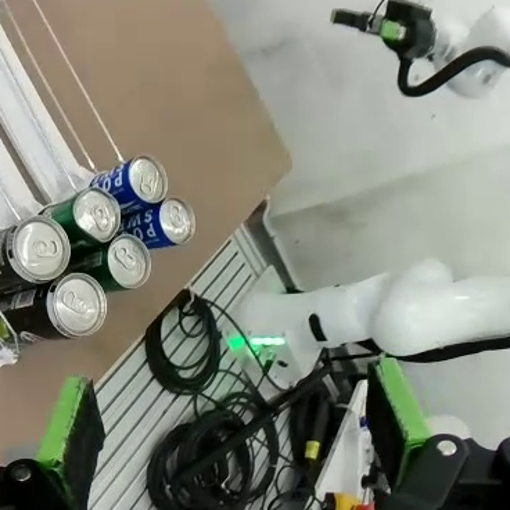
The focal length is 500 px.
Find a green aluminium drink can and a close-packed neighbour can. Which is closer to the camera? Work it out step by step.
Green aluminium drink can: at (89, 215), depth ≈ 43.4 cm
Close-packed neighbour can: at (24, 254), depth ≈ 37.2 cm
Comparison: 37.2 < 43.4
Answer: close-packed neighbour can
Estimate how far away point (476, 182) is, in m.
1.78
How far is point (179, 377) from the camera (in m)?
0.83
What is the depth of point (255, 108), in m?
0.95
